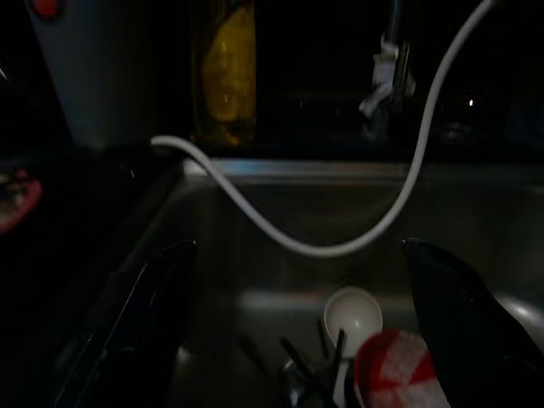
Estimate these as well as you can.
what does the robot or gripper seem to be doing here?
it seems to be reaching into a sink, maybe to pick up or wash the dishes.
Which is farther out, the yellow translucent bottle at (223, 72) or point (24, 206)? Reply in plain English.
The yellow translucent bottle at (223, 72).
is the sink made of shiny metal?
yes, it looks like metal
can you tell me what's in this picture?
a dimly lit metal sink with a white hose hanging across it, a white rounded item, a red and white item and some dark utensils inside, a yellow bottle behind it, and dark gripper fingers at the sides.
